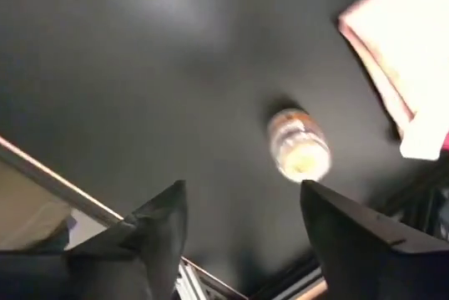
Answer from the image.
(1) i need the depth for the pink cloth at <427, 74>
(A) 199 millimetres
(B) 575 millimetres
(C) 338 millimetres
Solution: A
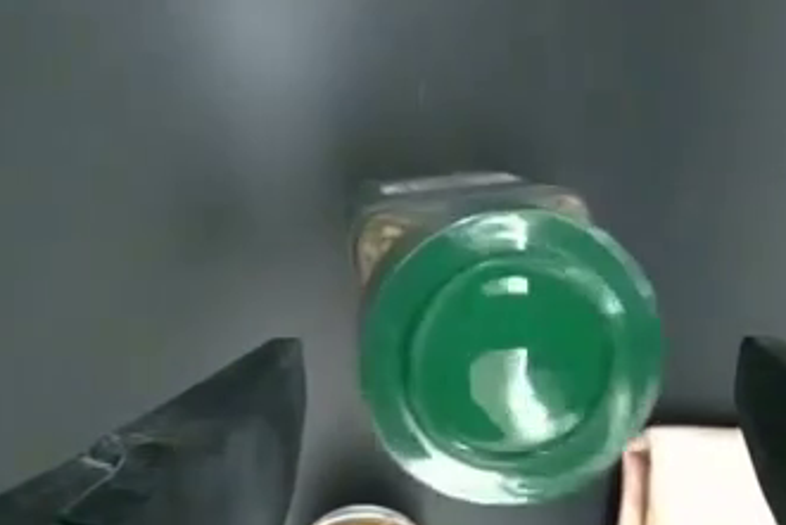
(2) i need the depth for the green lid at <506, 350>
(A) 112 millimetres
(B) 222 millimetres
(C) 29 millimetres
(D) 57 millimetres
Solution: A
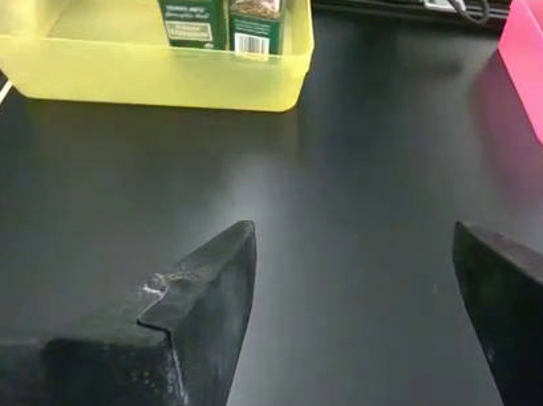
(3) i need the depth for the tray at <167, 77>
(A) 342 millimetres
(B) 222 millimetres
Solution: A
